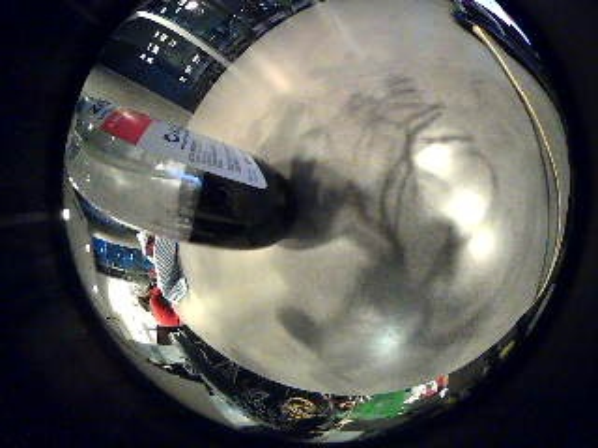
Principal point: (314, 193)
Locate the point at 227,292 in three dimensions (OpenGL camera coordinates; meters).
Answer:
(-0.098, -0.113, -0.112)

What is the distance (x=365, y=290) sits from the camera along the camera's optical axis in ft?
0.210

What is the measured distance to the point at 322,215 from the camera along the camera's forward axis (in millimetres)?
87

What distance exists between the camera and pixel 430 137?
0.220 ft

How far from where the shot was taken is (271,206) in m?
0.071

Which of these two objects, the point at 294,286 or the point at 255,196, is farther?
the point at 294,286

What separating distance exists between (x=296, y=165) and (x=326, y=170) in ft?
0.085

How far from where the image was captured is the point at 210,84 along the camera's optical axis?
1825mm

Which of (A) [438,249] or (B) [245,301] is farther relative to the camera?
(B) [245,301]

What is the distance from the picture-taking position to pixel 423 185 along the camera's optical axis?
2.54 inches

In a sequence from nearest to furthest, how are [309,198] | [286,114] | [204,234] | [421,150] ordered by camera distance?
[204,234] < [421,150] < [309,198] < [286,114]

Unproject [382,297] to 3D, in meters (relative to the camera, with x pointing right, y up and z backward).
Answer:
(0.035, -0.059, -0.059)

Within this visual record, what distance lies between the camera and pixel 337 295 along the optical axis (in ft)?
0.228

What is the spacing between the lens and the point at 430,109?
0.069m

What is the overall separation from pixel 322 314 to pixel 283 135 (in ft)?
0.469

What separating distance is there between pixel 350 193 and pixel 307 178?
0.107 ft

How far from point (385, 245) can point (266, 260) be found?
0.282ft

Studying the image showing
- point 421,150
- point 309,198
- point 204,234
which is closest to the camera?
point 204,234

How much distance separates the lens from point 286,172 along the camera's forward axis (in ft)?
0.354

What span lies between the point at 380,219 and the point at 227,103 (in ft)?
1.162

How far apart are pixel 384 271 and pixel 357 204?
0.040 meters

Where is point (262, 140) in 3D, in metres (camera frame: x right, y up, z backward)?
(-0.057, 0.048, -0.134)

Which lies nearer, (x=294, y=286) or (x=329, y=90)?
(x=294, y=286)
